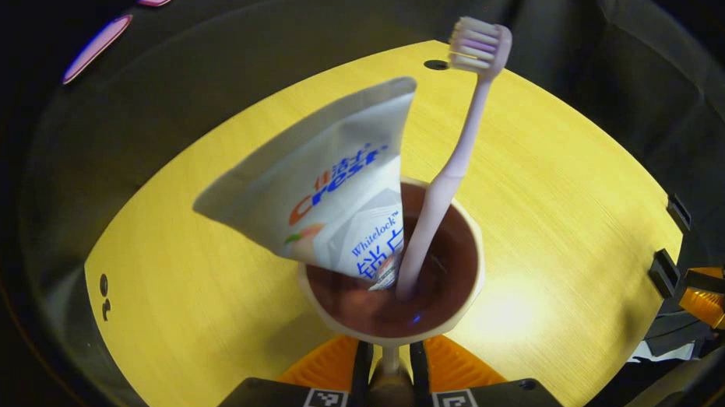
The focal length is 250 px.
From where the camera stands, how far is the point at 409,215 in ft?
0.383

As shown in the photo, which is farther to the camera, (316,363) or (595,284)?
(595,284)

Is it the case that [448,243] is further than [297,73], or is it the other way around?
[297,73]

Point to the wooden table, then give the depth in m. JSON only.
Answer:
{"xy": [559, 188], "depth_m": 0.255}

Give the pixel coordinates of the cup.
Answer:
[395,320]

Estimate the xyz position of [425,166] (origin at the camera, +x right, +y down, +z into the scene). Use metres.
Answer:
(0.077, -0.052, 0.297)

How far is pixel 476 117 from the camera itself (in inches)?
3.74

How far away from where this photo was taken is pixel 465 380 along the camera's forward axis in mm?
68

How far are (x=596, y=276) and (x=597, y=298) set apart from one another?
32 mm

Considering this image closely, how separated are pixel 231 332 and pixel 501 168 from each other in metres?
0.401

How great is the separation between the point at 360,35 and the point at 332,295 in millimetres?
492

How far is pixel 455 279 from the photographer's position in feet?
0.358

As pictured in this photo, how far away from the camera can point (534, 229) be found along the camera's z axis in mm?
234

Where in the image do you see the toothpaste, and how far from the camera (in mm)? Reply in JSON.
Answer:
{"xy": [332, 188], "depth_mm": 66}

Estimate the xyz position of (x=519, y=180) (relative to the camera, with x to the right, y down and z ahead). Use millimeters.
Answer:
(197, -36, 269)

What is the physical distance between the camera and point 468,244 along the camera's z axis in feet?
0.336

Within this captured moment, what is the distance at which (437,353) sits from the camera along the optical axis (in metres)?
0.097

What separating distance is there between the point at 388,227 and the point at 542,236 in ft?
0.795

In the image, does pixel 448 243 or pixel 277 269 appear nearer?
pixel 448 243

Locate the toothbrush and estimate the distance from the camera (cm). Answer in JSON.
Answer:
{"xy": [452, 165], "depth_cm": 9.8}

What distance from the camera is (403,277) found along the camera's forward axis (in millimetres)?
111
